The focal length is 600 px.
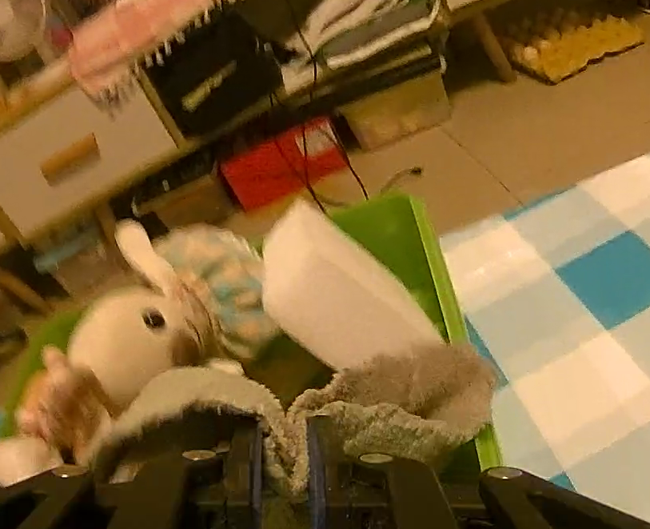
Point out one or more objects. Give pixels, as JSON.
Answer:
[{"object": "grey cloth", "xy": [384, 405]}]

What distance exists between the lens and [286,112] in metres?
1.08

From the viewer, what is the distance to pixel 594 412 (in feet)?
0.76

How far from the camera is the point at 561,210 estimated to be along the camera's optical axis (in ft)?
1.11

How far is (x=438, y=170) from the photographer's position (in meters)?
1.01

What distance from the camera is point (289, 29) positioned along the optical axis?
1.08 meters

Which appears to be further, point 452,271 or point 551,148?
point 551,148

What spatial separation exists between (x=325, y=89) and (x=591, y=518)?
3.367ft

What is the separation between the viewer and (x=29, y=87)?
1.04 m

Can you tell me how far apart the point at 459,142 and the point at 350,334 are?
916 mm

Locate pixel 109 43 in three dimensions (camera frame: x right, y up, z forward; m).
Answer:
(-0.364, 0.385, 0.931)

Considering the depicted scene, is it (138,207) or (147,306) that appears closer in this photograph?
(147,306)

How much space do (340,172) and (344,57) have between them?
224 mm

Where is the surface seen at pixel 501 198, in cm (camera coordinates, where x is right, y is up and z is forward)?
(27.2, 10.3, 88.6)

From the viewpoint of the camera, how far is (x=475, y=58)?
1.20 metres

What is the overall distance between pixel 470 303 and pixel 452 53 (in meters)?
1.03

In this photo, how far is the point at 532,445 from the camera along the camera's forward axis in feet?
0.77

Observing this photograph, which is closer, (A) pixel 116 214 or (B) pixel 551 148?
(B) pixel 551 148
